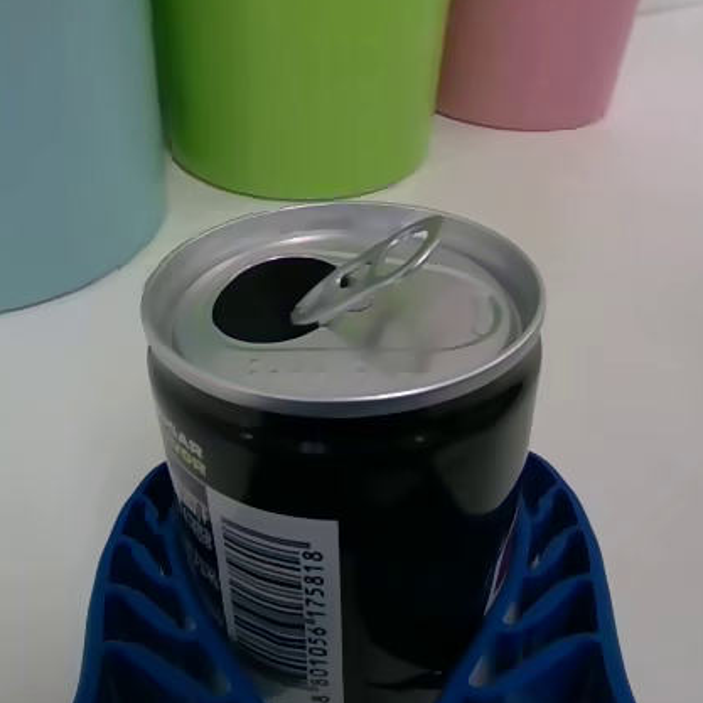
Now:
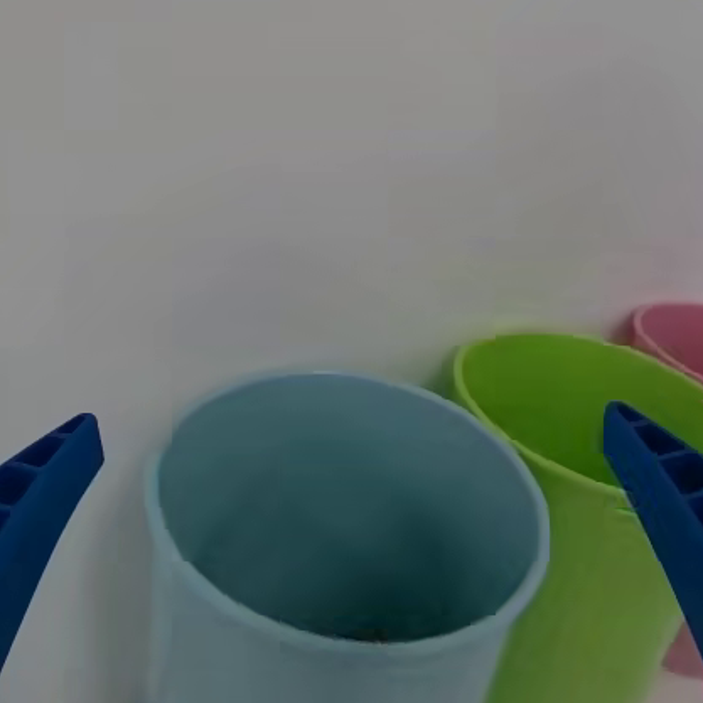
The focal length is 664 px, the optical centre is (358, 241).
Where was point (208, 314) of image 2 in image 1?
out of view
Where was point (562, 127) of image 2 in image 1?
out of view
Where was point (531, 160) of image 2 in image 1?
out of view
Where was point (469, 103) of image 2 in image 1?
out of view
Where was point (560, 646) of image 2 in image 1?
out of view
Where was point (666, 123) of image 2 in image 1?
out of view
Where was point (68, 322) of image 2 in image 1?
out of view
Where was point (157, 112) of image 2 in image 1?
out of view
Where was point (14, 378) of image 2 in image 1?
out of view
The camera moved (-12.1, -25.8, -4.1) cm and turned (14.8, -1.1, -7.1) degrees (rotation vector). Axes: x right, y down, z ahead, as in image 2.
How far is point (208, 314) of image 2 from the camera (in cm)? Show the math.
Same point in image 1: out of view, so can't triangulate
Depth by eye ≈ 30.7 cm
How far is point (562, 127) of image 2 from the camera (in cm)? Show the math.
Same point in image 1: out of view, so can't triangulate
Depth by eye ≈ 38.2 cm
